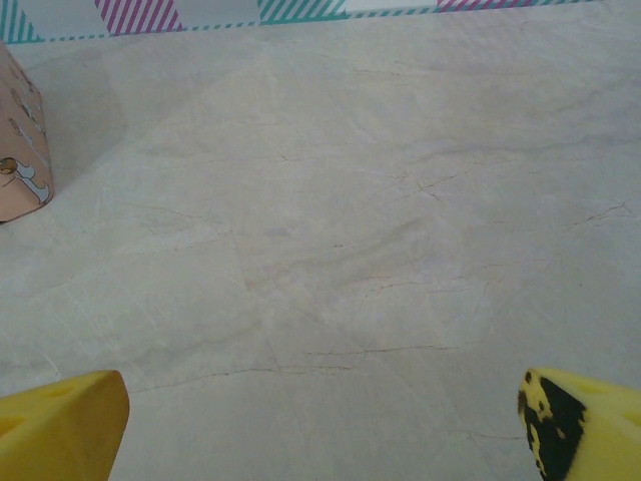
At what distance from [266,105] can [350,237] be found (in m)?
0.141

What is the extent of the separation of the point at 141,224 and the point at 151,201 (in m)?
0.018

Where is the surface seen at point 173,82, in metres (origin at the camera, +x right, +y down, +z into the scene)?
(-0.119, -0.133, 0.328)

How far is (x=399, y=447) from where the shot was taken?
14.2 cm

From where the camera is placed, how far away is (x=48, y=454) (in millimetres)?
69

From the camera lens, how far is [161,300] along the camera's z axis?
194mm

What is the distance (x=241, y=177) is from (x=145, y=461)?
0.156m

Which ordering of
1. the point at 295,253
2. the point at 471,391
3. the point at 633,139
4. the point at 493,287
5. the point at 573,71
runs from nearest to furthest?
the point at 471,391 < the point at 493,287 < the point at 295,253 < the point at 633,139 < the point at 573,71

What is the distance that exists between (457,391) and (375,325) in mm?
41

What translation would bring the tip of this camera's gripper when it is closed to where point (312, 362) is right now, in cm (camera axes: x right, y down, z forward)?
(-0.3, 1.6, 7.3)

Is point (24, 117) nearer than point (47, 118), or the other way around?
point (24, 117)

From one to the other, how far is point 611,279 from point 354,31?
0.284 meters

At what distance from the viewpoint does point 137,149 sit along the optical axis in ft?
0.903

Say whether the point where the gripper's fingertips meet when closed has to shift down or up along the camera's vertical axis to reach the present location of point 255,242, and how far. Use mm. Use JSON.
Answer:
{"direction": "up", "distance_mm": 35}

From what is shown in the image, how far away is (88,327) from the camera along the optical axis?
0.622ft

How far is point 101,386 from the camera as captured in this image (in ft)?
0.278

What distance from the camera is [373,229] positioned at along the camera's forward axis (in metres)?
0.205

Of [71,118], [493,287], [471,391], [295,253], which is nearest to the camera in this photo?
[471,391]

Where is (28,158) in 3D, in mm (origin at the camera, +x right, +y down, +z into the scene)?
(-179, -52, 242)

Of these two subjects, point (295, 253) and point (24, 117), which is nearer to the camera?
point (295, 253)

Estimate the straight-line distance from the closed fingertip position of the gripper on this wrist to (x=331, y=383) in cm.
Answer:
7.0

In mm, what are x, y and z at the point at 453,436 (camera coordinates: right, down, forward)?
(50, 71, 142)

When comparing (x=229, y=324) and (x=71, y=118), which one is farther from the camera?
(x=71, y=118)

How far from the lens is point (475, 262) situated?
18.5 centimetres

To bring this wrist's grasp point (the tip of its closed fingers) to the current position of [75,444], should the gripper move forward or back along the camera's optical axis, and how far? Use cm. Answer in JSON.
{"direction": "back", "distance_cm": 1.7}

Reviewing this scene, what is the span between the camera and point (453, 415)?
0.146 meters
